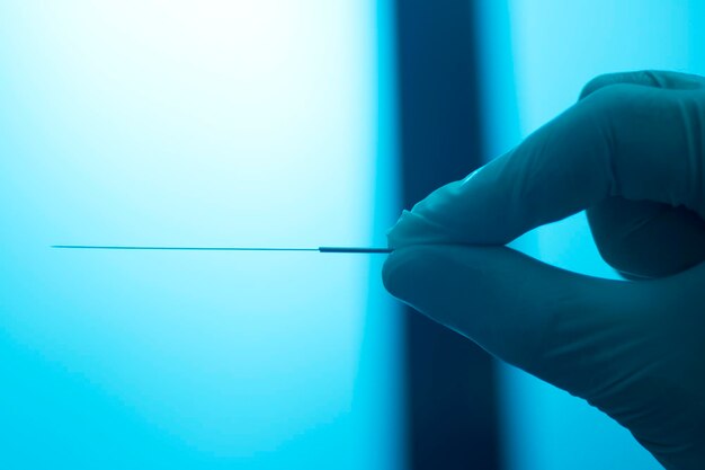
the acupuncture needle at (228, 248) z-depth = 107 mm
